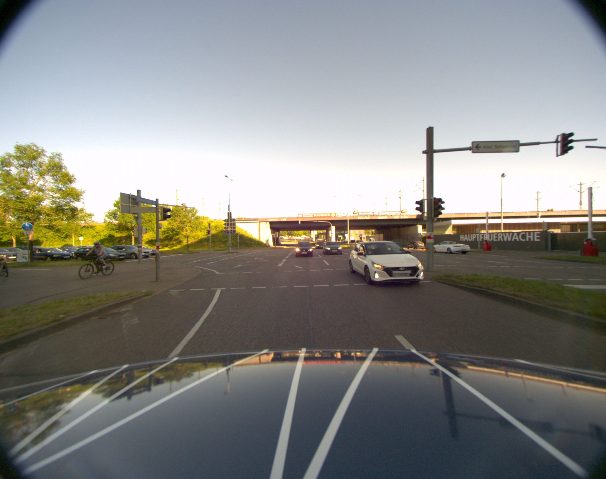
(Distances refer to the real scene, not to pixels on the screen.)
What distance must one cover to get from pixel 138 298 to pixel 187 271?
7114 mm

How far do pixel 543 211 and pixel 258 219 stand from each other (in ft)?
204

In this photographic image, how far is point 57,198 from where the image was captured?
20376 millimetres

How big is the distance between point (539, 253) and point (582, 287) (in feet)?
70.2

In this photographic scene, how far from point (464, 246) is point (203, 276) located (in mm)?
24750

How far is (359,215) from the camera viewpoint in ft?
162

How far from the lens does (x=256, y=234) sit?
173 ft

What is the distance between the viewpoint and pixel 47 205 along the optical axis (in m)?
18.8

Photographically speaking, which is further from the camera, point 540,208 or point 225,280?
point 540,208

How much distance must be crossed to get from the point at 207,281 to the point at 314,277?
15.9 feet

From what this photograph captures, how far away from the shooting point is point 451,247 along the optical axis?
77.8 ft

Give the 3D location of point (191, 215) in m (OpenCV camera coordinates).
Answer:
(-20.18, -4.69, 38.22)

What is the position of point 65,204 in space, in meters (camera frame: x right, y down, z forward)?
(-22.82, -3.58, 20.37)

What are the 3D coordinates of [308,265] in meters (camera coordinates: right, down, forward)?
(0.28, 1.56, 14.11)

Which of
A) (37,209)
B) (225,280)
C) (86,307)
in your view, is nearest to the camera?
(86,307)

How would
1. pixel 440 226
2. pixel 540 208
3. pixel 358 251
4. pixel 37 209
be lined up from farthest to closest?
pixel 540 208
pixel 440 226
pixel 37 209
pixel 358 251

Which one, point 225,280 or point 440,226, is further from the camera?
point 440,226

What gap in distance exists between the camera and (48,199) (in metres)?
16.7

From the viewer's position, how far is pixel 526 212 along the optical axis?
4520cm

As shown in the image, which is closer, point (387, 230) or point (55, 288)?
point (55, 288)

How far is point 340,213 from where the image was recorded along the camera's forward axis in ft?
164

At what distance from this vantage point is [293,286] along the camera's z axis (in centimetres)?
777

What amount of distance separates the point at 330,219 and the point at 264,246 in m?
16.6
